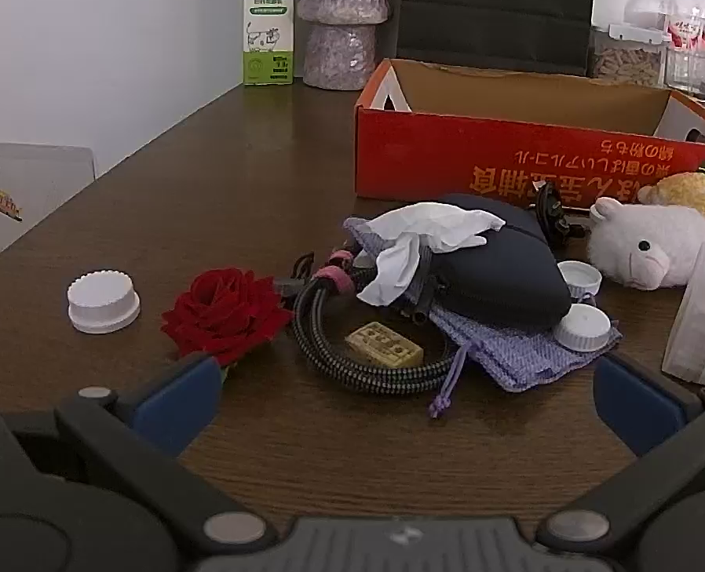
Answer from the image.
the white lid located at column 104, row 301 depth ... 0.29 m
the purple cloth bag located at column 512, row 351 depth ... 0.25 m
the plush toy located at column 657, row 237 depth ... 0.30 m
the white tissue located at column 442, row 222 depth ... 0.28 m
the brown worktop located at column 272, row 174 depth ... 0.49 m
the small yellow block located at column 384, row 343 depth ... 0.27 m
